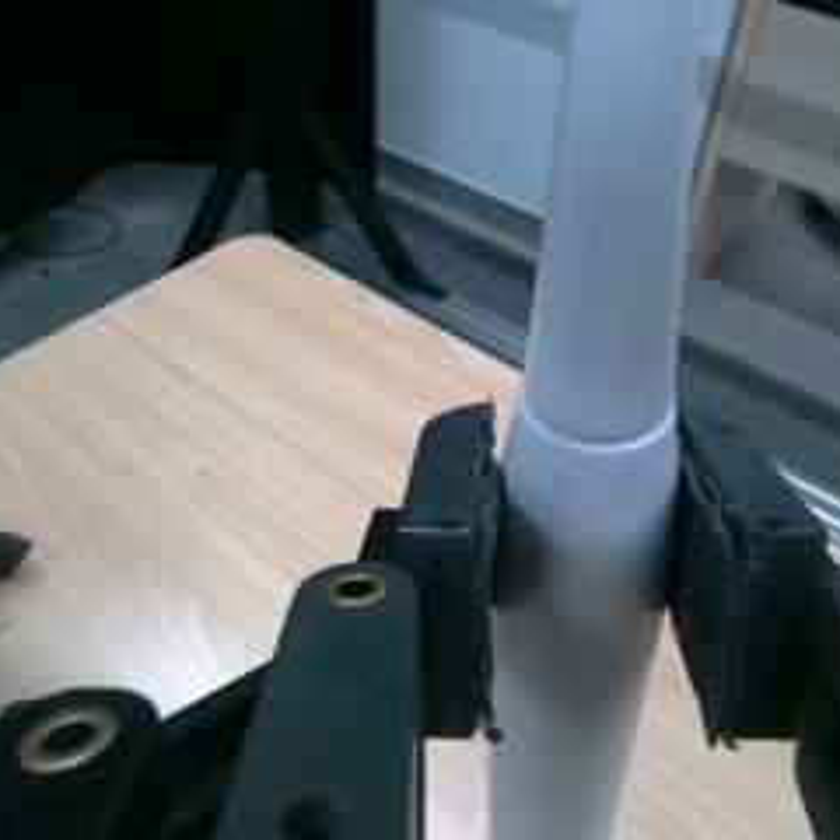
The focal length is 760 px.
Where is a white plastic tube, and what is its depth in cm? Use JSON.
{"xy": [589, 446], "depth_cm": 8.3}
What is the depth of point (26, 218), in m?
1.529
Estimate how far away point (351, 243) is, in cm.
164.1
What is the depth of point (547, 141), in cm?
148.0
